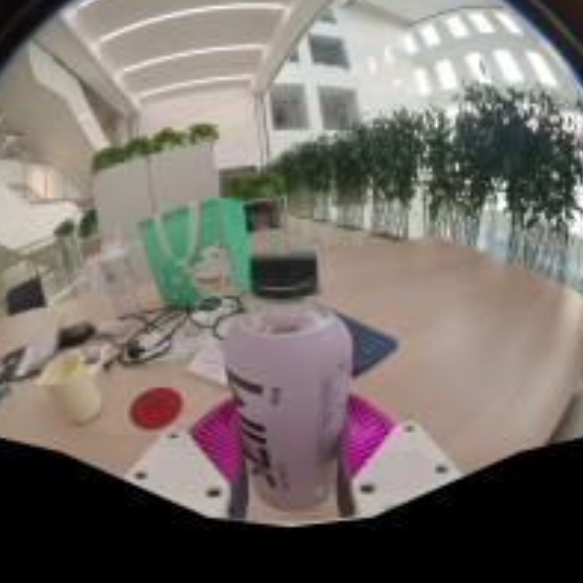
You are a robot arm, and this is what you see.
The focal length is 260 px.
Input: Estimate how far the point at (x=99, y=199) lies from the point at (x=492, y=395) in the physical scene. [m]
Output: 3.40m.
Input: What's the straight distance from the point at (x=84, y=214) over to the point at (x=78, y=235), in m?
Output: 0.28m.
Input: camera to the point at (x=353, y=116) distance pls
[m]
Output: 4.45m.
Input: What distance is the point at (x=492, y=395) from the camera at, in m?
Output: 0.25m.
Input: what is distance of the point at (x=84, y=214) to the camera
[m]
Output: 2.39m.
Input: I'd like the distance from the camera to the point at (x=164, y=190). [m]
Output: 2.44m.
Input: I'd like the distance from the camera to the point at (x=285, y=486). [m]
Output: 0.10m.
